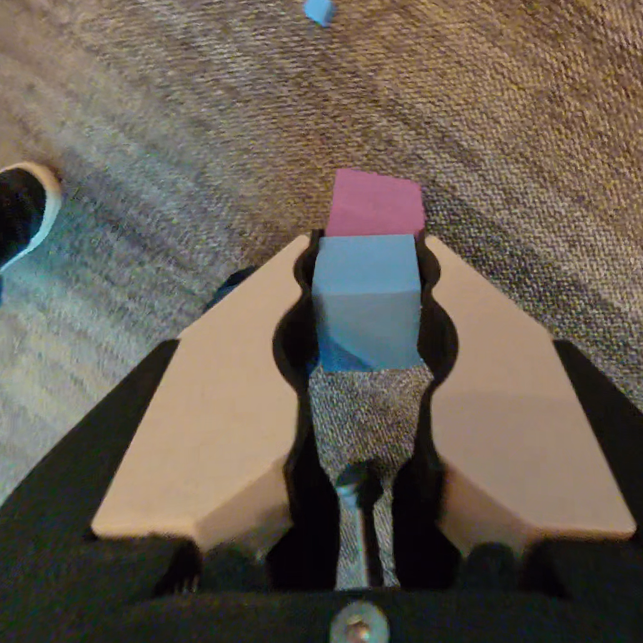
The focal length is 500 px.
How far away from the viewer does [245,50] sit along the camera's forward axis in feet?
2.092

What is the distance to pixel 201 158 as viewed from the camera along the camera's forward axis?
700 mm

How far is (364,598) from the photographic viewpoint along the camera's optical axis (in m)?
0.054

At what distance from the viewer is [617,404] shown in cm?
7.8

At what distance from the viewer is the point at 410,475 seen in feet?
2.368

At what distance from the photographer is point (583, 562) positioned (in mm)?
59

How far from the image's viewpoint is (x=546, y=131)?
56.7 centimetres

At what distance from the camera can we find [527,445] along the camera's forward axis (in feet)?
0.237

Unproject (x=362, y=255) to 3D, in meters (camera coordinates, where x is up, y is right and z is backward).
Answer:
(0.017, 0.011, -0.124)

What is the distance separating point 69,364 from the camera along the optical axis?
873mm

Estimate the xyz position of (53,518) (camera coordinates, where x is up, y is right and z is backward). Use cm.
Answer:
(-2.4, -3.3, -6.9)

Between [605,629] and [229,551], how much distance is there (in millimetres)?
41

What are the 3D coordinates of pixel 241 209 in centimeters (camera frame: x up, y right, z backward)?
(16.0, -10.7, -70.6)

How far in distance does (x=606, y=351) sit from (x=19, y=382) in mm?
925
